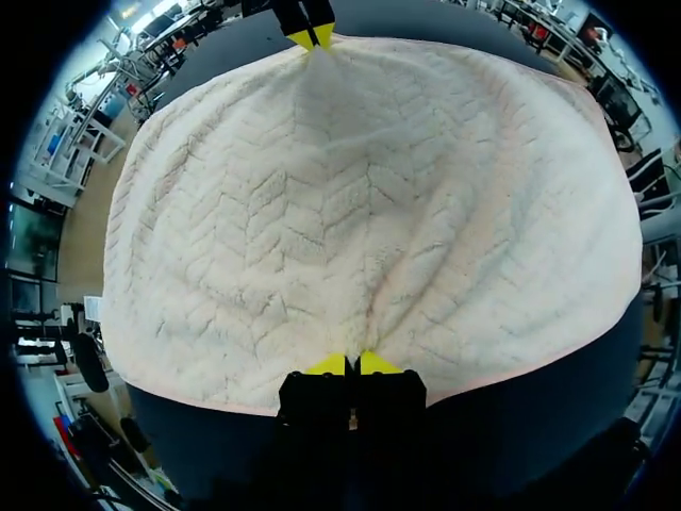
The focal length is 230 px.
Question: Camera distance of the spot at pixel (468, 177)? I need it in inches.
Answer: about 4.9 in

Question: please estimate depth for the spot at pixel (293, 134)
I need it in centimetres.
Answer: about 13.3 cm

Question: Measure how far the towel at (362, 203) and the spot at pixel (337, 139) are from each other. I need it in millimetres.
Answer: about 48 mm

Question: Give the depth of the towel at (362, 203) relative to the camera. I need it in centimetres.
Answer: about 12.6 cm

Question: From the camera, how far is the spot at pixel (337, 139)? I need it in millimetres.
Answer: about 130 mm

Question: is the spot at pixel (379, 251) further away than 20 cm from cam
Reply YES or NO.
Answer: NO

